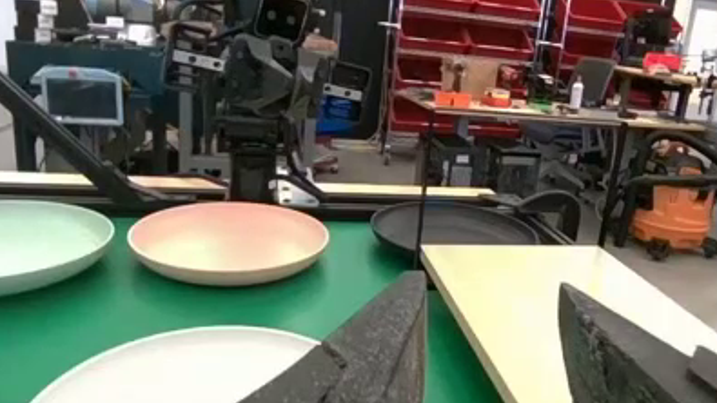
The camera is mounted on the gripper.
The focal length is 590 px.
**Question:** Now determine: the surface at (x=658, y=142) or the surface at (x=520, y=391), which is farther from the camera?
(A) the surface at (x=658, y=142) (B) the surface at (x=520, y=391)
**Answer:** A

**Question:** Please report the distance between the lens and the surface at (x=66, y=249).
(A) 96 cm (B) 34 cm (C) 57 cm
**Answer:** C

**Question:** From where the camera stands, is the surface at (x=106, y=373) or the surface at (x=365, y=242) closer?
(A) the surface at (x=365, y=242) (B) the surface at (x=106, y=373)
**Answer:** B

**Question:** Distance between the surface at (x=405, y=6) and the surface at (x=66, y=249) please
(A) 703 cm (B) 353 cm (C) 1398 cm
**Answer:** B

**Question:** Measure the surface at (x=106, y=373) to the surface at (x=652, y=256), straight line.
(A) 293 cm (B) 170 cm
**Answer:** A

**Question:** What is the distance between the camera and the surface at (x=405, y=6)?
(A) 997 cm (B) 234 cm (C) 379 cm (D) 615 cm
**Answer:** C

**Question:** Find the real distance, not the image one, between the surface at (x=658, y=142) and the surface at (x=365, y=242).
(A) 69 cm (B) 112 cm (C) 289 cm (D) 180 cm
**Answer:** C

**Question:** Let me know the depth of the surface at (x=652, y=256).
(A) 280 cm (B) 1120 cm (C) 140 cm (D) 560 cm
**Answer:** A

